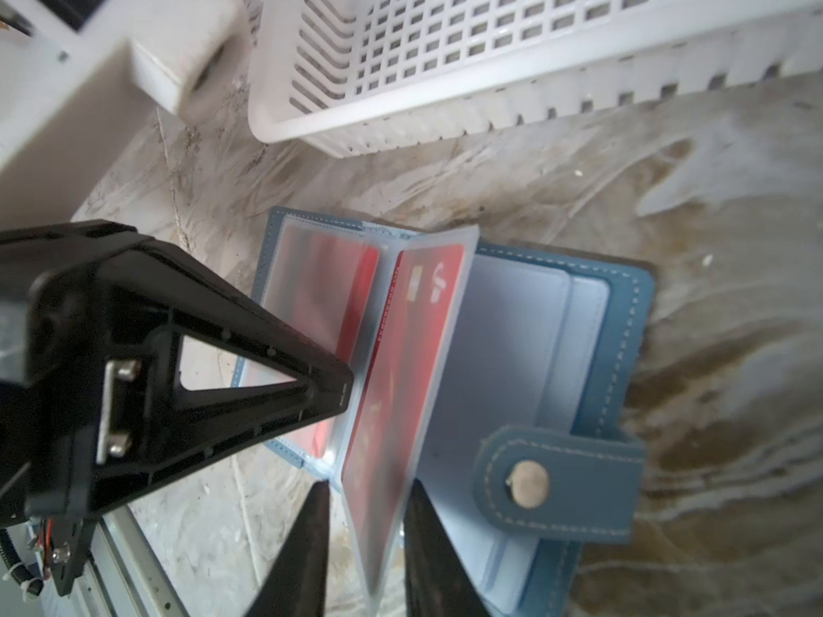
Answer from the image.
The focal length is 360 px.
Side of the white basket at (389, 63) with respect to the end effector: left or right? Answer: Right
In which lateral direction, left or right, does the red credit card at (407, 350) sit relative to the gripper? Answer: Right
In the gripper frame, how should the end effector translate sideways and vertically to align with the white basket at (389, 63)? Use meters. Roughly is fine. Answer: Right 0.01 m, up 0.10 m
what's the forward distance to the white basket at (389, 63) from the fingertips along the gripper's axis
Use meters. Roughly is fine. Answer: 0.13 m
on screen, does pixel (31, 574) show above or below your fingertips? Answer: Below
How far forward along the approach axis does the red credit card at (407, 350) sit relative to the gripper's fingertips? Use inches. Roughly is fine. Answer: 1 in
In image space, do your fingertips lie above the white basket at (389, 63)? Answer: No
